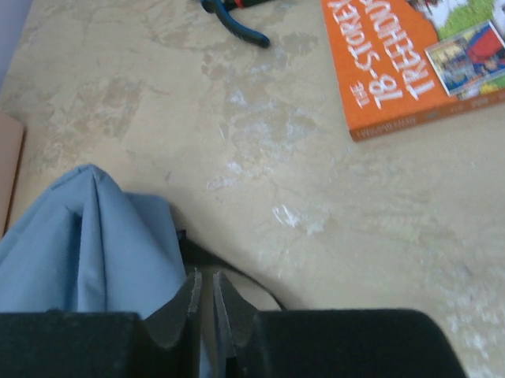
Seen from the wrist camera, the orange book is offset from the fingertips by 16 centimeters to the right.
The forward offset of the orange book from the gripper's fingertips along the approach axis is 14 centimeters.
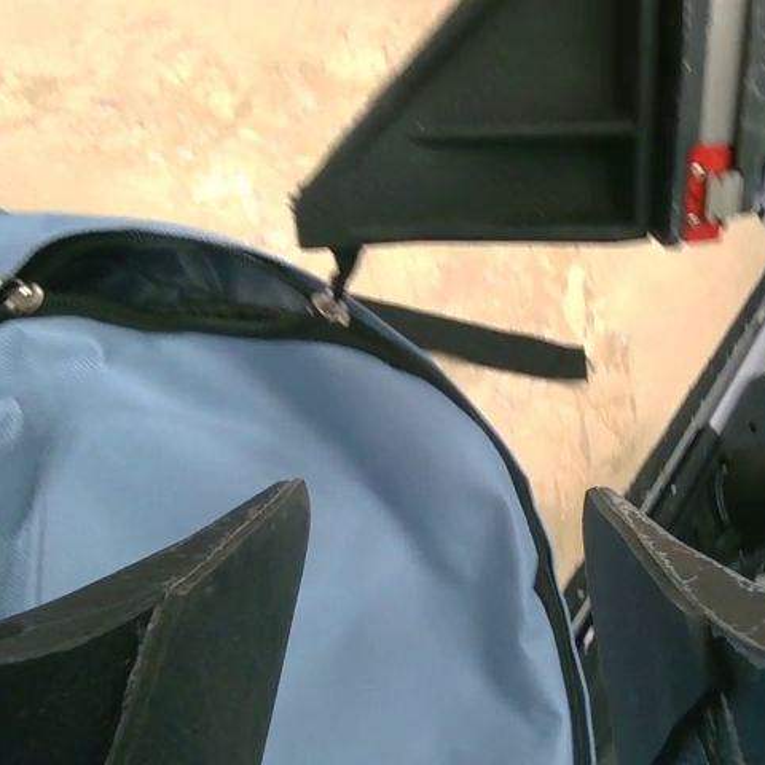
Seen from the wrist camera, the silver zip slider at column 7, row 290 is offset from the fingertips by 14 centimeters to the left.
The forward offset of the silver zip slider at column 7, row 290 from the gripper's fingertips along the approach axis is 8 centimeters.
